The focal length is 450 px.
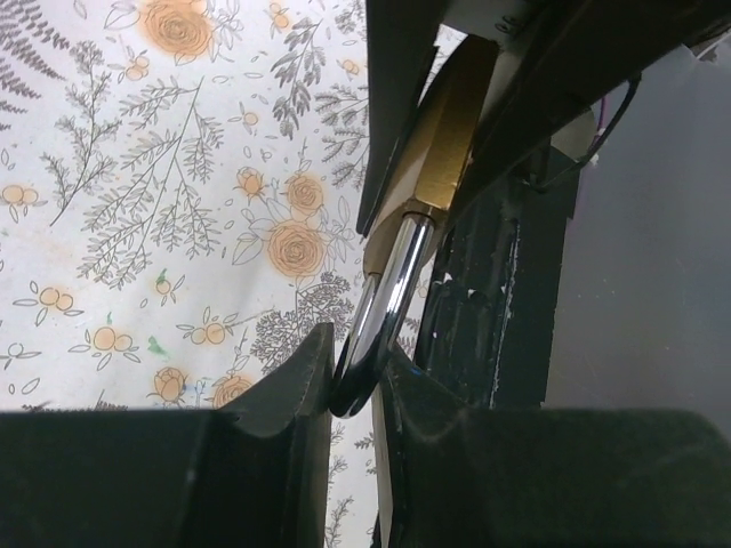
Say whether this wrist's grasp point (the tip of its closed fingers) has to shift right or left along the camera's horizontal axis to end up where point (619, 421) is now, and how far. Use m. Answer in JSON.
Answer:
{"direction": "right", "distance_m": 0.021}

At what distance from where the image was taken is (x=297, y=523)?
0.07 m

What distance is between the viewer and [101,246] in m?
0.26

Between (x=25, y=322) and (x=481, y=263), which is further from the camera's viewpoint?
(x=481, y=263)

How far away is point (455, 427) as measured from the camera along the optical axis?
0.04 m

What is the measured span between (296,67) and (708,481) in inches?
14.09

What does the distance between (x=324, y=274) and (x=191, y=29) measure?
7.63 inches

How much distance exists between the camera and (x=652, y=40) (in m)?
0.08

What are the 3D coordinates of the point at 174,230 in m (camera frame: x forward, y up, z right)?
(0.278, 0.030, -0.113)

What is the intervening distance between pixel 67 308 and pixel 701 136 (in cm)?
71.1

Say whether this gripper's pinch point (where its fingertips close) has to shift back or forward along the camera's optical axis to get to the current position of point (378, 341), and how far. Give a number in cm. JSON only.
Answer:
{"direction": "back", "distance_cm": 4.3}

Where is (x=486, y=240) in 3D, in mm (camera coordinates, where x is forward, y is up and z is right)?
(384, 32, 111)

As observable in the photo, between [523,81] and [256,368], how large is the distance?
231mm

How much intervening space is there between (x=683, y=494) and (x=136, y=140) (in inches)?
12.29

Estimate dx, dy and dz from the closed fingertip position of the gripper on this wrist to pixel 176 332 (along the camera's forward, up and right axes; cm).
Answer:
(11.8, -1.5, -10.6)

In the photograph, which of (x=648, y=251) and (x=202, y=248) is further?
(x=648, y=251)

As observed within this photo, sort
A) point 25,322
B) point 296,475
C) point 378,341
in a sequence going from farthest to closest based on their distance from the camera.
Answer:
point 25,322 > point 378,341 > point 296,475

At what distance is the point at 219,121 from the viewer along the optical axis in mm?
303

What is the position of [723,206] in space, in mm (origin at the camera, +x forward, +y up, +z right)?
(557, 91, 462)

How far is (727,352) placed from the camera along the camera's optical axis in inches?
19.80

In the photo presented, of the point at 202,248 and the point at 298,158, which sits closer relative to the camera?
the point at 202,248

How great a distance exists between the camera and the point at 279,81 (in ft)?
1.07

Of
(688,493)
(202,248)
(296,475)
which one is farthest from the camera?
(202,248)

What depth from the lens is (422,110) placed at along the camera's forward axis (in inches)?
4.62

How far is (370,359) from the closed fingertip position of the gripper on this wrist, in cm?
4.3

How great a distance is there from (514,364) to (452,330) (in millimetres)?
64

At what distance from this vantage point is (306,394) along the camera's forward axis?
86 mm
